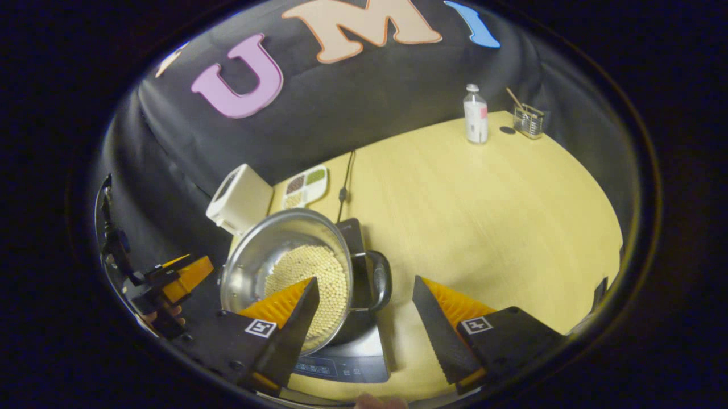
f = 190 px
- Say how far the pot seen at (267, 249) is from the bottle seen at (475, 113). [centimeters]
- Straight line: 54.1 cm.
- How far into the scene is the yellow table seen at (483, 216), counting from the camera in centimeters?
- Maybe 27.3 cm.
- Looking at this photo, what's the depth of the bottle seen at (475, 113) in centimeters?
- Estimated at 30.9 cm.
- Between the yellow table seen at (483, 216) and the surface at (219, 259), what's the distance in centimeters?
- It's about 80.1 cm.
